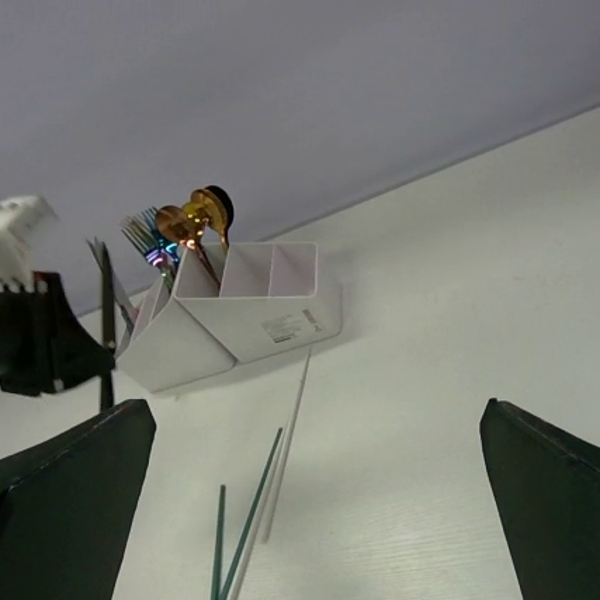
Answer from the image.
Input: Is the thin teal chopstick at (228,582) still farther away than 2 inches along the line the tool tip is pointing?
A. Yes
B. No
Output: A. Yes
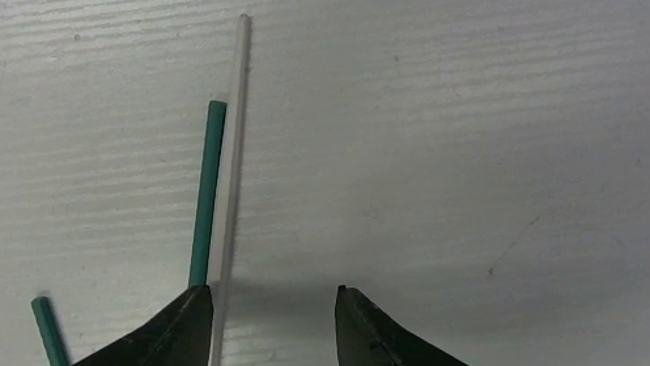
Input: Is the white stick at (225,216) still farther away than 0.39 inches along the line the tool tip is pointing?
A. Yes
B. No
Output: A. Yes
